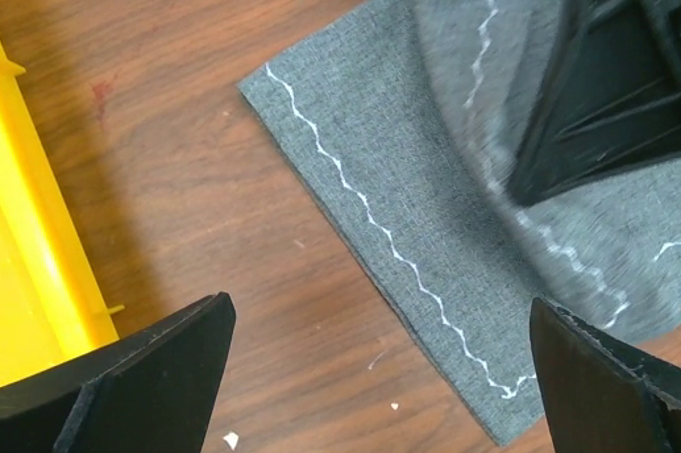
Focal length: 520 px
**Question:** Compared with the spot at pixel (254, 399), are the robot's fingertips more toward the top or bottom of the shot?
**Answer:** top

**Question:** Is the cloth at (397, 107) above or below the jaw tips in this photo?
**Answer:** above

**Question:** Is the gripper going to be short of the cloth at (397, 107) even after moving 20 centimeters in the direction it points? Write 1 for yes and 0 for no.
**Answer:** 0

